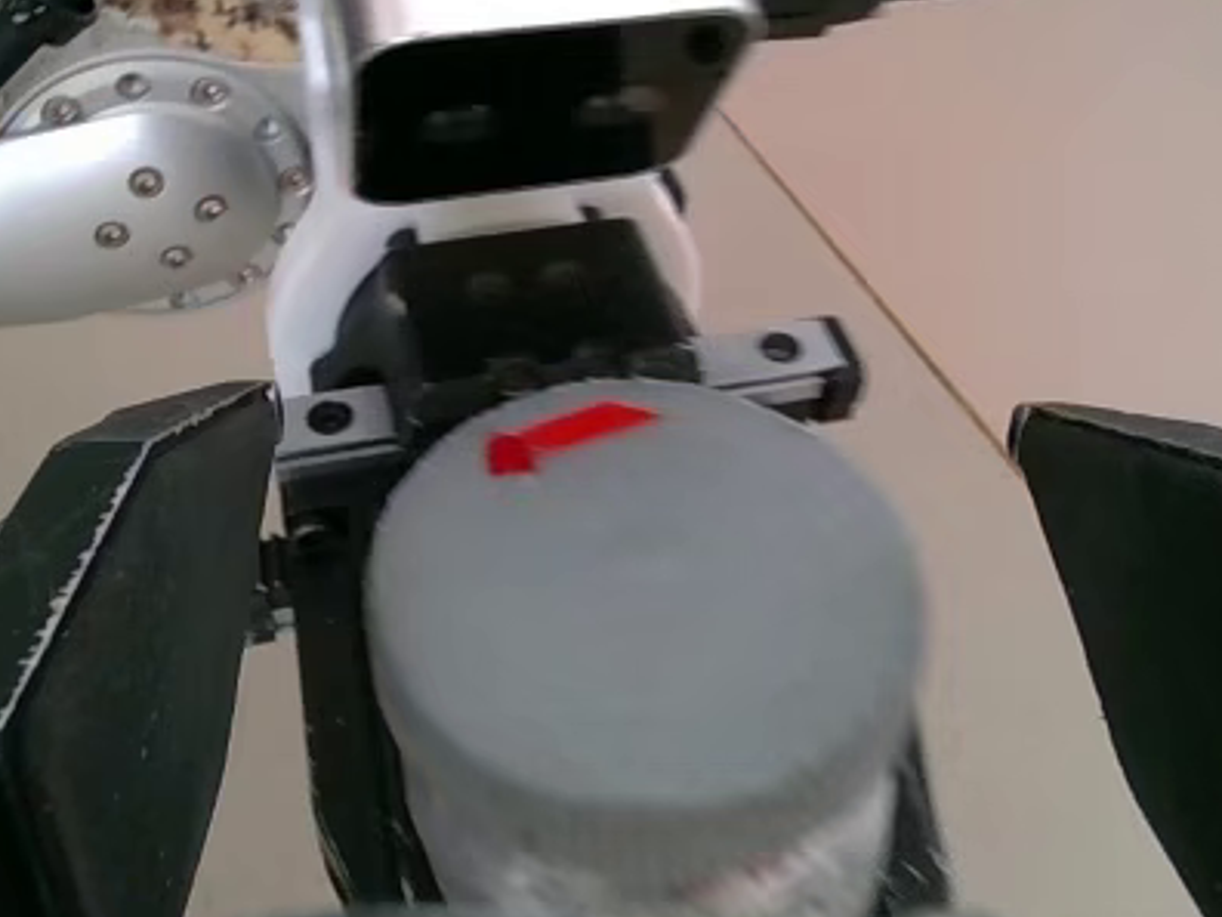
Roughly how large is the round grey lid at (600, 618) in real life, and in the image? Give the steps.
Actual size ≈ 4.7 cm
Endpoints: (367, 578), (914, 674)
Size in pixels = √((914 − 367)² + (674 − 578)²) = 555 px
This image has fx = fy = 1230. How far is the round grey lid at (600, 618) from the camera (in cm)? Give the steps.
Depth = focal length × actual size / size in pixels = 1230 × 4.7 / 555 = 10.4 cm
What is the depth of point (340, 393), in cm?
15.4
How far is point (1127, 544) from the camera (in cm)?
8.6
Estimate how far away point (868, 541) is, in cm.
11.0
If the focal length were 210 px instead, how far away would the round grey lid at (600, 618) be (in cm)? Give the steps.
Depth = focal length × actual size / size in pixels = 210 × 4.7 / 555 = 1.8 cm
